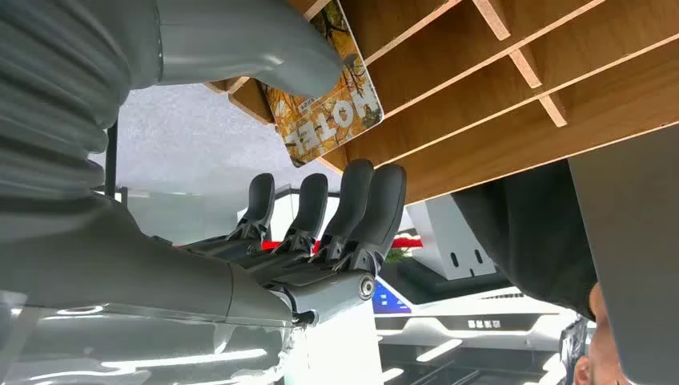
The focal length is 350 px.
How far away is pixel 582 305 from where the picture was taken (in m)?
0.638

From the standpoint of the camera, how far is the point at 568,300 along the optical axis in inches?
25.51

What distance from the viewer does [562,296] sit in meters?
0.652

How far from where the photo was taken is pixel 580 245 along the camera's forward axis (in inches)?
24.66

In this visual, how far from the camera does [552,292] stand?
0.659 m

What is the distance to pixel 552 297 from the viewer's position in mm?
662
